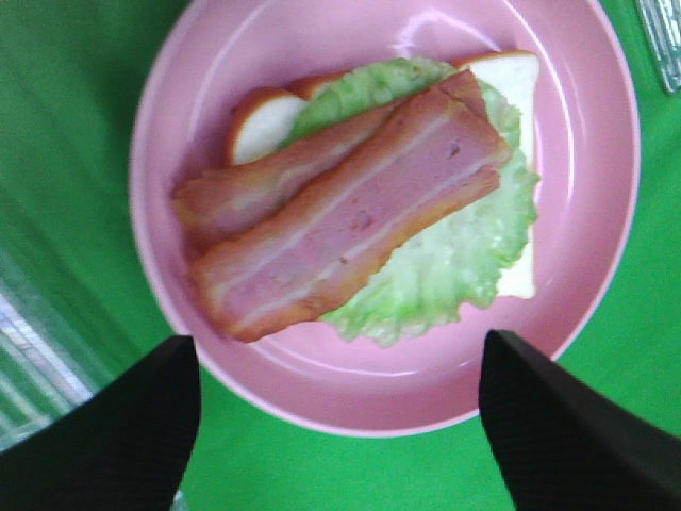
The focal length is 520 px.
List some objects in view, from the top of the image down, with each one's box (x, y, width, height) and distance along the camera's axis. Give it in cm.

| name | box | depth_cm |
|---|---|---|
| pink bowl | [130, 0, 510, 436] | 23.4 |
| clear glass object | [637, 0, 44, 93] | 25.1 |
| white bread slice | [227, 50, 312, 248] | 18.9 |
| green lettuce leaf | [285, 57, 253, 289] | 22.0 |
| bacon strip | [173, 70, 313, 178] | 19.1 |
| bacon strip | [190, 86, 321, 256] | 19.9 |
| clear glass object | [0, 247, 115, 205] | 21.0 |

